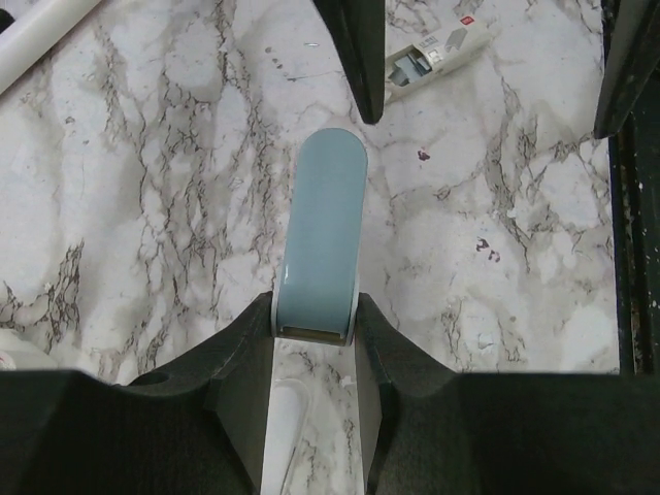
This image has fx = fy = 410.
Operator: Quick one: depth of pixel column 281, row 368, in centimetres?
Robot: 8.1 cm
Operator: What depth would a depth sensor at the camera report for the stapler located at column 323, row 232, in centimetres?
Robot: 12.4 cm
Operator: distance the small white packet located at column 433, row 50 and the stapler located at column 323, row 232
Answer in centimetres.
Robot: 24.9 cm
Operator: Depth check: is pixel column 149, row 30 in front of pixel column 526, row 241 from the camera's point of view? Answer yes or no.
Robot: no
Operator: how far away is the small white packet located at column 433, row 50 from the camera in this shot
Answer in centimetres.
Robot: 30.7 cm
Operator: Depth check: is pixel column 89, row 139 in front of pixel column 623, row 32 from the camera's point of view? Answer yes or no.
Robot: no
